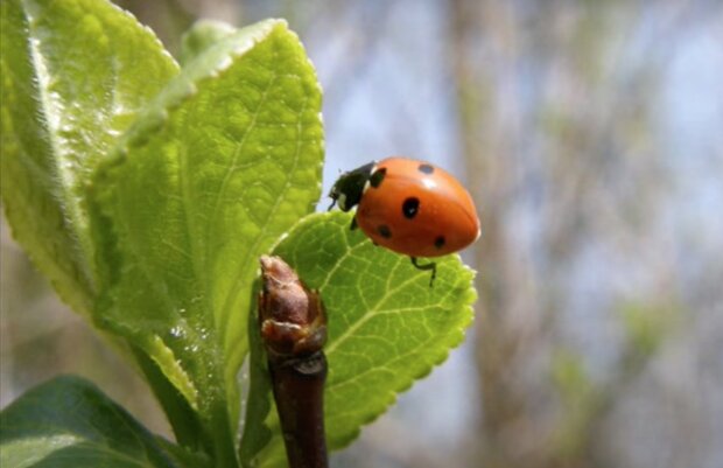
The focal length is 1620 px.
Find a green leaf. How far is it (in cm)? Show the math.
Position in the image: (206, 212)
Edge pixels: (206, 447), (259, 23)
Size in the image = √((259 - 206)² + (447 - 23)²) = 427 px
Real size ≈ 2.1 cm
Distance = focal length · real size / size in the image = 1620 · 2.1 / 427 = 8.0 cm
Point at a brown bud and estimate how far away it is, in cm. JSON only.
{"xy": [289, 312], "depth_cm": 7.6}
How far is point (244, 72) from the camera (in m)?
0.077
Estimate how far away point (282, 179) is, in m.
0.082
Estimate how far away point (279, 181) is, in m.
0.082
